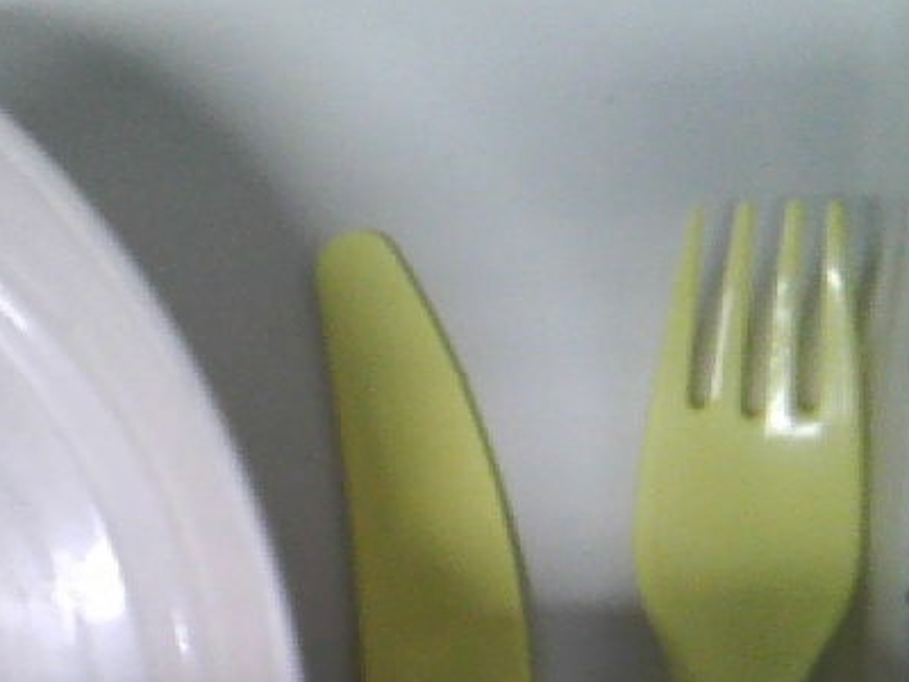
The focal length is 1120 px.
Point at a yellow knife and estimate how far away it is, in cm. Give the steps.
Location: (432, 539)
Edges: (353, 540), (511, 522)
Size in pixels = √((511 − 353)² + (540 − 522)²) = 159 px
True size ≈ 2.1 cm
Distance = focal length × true size ÷ size in pixels = 1120 × 2.1 ÷ 159 = 14.8 cm
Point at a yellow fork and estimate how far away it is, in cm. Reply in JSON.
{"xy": [751, 483], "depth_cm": 13.4}
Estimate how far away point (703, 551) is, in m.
0.135
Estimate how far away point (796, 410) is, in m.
0.134
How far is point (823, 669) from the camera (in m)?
0.130
